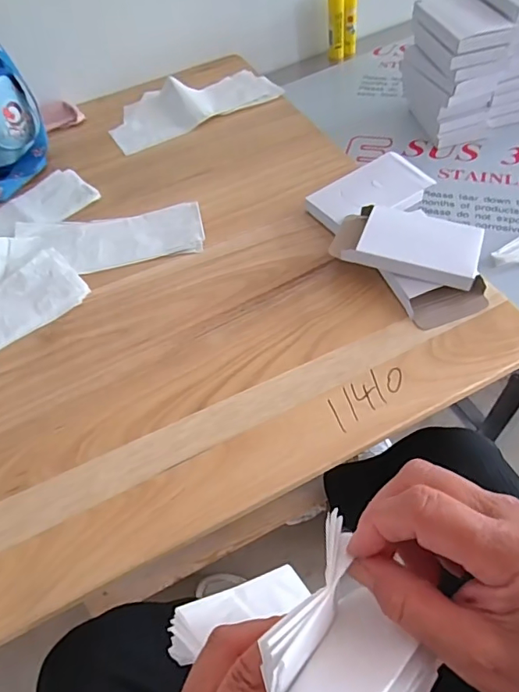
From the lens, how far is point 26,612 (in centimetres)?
38.8

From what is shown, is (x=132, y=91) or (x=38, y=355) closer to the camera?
(x=38, y=355)

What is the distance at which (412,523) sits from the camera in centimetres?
19.2

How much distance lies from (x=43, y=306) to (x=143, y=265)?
0.12 m

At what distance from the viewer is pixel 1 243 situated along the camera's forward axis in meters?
0.64

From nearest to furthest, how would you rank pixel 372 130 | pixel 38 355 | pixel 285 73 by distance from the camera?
pixel 38 355 < pixel 372 130 < pixel 285 73

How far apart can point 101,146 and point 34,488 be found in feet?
1.79

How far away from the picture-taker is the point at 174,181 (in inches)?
27.64

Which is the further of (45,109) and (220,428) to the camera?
(45,109)

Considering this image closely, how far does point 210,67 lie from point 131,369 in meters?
0.65

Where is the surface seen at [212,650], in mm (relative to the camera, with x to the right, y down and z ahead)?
(-21, 139, 222)

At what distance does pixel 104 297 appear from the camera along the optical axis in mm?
586

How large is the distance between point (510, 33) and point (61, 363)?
71.0cm

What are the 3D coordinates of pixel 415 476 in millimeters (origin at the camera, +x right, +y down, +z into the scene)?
(70, 58, 215)

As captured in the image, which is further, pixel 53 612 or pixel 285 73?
pixel 285 73

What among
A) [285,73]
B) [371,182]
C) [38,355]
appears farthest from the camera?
[285,73]

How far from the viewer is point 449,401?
463 millimetres

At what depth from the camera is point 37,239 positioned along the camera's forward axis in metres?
0.65

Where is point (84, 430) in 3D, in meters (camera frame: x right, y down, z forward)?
(-0.171, 0.083, 0.484)

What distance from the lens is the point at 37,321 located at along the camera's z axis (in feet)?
1.87

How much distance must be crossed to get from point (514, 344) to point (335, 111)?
0.61m

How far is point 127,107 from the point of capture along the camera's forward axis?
83.5 cm

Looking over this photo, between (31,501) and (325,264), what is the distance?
39.5 cm
